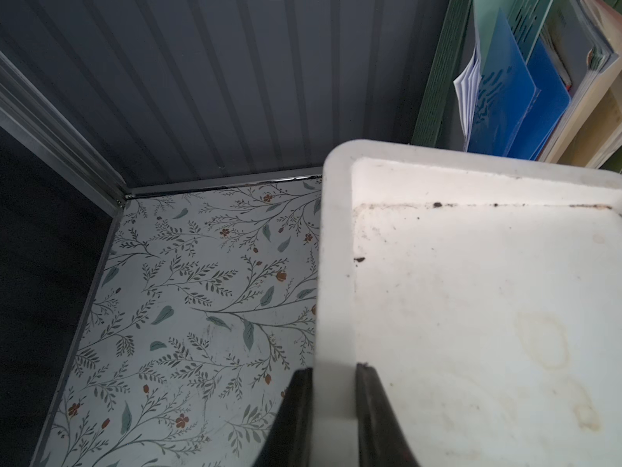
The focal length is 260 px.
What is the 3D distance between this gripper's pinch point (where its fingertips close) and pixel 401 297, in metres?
0.050

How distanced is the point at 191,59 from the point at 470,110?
36.7 centimetres

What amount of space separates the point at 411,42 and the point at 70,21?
0.437 meters

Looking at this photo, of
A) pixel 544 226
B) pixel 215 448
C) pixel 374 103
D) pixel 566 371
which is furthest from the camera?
pixel 374 103

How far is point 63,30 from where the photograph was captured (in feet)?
1.129

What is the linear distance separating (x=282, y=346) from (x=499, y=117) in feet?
1.219

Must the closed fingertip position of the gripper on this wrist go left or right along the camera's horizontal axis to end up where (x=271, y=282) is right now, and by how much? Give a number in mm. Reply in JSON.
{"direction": "left", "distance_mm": 67}

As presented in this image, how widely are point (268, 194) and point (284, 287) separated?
178mm

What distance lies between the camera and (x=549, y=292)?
12.3 cm

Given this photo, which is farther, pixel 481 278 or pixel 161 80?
pixel 161 80

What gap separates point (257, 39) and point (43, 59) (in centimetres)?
28.1

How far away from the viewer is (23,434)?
37.5 centimetres

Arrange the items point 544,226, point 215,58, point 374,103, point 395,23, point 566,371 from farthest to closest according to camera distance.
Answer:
point 374,103 → point 215,58 → point 395,23 → point 544,226 → point 566,371

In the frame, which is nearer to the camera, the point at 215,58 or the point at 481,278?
the point at 481,278

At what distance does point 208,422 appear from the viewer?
0.331 meters

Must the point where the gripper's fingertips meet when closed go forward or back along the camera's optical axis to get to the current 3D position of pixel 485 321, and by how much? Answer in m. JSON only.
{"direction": "forward", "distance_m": 0.022}

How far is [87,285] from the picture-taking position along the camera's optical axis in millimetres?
480

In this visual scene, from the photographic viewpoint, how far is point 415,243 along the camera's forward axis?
0.138 m

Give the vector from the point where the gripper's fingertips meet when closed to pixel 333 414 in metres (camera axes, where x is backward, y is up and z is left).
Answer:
(0.020, 0.002, 0.001)

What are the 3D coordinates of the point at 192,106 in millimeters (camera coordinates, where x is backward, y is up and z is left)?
(-435, 190, 188)

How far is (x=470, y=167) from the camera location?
0.437 ft

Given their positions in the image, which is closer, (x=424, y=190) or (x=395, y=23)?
(x=424, y=190)

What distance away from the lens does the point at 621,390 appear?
0.104 meters

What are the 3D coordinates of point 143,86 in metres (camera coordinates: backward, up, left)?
(-0.405, 0.203, 0.245)

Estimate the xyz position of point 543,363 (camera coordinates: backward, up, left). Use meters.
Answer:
(-0.108, -0.054, -0.104)

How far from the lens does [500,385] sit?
0.346 feet

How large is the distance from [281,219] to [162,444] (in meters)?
0.320
